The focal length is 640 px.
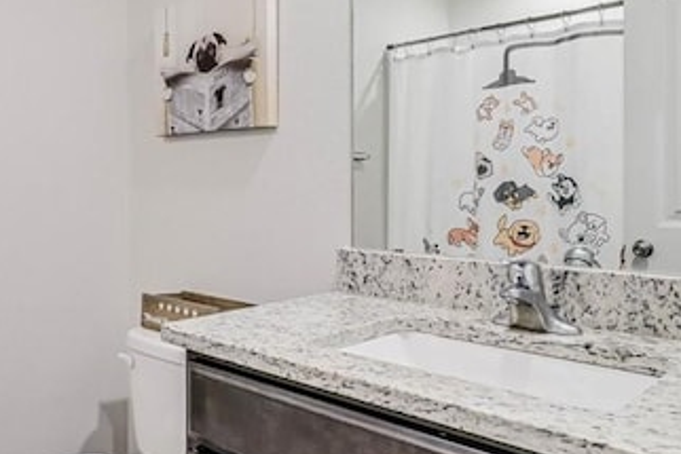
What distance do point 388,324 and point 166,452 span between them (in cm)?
74

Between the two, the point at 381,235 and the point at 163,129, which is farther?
the point at 163,129

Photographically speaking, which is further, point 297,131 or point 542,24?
point 297,131

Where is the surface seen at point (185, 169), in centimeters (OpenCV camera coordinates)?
(-51, -19, 202)

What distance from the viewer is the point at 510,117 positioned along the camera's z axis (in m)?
1.43

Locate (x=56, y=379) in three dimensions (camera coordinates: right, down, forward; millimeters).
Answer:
(-945, 506, 2005)

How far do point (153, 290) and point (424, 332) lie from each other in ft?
3.87

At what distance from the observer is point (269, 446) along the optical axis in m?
1.06

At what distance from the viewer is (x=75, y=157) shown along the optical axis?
2.04m

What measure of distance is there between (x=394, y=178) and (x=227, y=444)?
74cm

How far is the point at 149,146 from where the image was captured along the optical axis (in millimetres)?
2135

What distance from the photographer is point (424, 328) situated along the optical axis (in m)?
1.32

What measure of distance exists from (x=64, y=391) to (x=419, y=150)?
1.41m

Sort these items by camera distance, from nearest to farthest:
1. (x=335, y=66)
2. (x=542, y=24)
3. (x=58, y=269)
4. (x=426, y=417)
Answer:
(x=426, y=417) < (x=542, y=24) < (x=335, y=66) < (x=58, y=269)

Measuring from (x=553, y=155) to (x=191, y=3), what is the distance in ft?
3.84

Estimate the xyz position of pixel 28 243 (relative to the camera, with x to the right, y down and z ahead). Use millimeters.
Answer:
(-1000, 56, 1910)

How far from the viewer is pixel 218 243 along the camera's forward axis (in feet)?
6.34

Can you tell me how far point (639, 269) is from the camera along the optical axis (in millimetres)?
1275

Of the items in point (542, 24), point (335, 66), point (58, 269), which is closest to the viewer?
point (542, 24)

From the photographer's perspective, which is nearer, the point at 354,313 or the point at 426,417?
the point at 426,417

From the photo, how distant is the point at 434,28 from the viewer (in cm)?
150

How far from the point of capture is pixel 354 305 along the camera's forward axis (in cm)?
148

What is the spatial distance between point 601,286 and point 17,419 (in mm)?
1686
